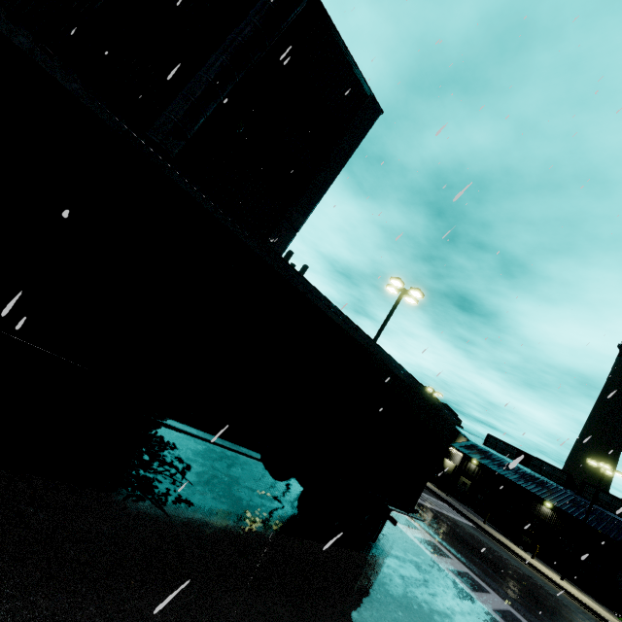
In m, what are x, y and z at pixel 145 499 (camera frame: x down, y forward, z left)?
(2.68, 4.43, 2.36)

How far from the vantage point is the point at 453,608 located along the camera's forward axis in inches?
292

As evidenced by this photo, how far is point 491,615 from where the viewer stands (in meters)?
8.54

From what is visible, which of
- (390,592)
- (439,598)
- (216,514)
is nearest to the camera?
(216,514)

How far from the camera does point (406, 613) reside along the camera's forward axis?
588 centimetres

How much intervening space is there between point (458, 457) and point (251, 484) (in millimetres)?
49481

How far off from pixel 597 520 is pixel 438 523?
1188 inches

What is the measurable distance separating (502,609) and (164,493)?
11497 mm

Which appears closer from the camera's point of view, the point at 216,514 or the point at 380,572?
the point at 216,514

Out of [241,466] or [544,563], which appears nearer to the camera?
[241,466]

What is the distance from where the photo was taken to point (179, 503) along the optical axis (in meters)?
4.80

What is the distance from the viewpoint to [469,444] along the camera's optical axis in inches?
1812

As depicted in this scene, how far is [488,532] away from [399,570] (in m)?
24.8

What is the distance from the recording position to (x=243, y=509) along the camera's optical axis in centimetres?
580

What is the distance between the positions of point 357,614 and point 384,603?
1196mm

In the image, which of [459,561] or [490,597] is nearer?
[490,597]

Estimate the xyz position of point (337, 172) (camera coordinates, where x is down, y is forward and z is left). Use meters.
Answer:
(-6.34, 14.23, -1.22)

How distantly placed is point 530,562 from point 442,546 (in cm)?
1779

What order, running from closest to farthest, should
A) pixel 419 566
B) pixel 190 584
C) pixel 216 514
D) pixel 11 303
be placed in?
pixel 11 303 → pixel 190 584 → pixel 216 514 → pixel 419 566

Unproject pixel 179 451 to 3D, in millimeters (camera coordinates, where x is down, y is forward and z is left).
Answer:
(2893, 6406, 2713)

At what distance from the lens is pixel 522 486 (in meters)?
36.4

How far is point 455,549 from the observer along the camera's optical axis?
1341 cm

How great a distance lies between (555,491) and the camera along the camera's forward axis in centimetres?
3747
